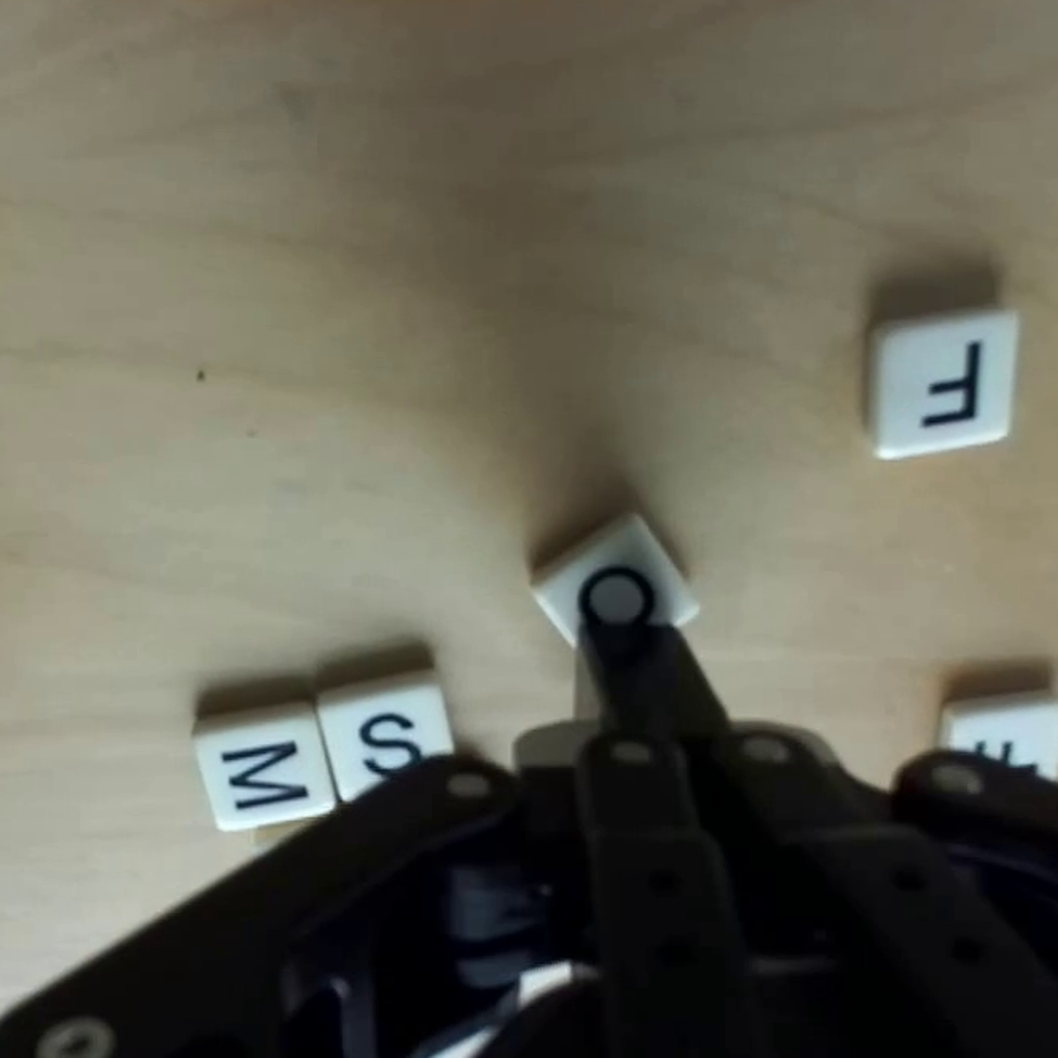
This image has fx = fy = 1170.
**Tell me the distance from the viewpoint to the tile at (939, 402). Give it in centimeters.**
15.8

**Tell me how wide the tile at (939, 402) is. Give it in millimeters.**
19

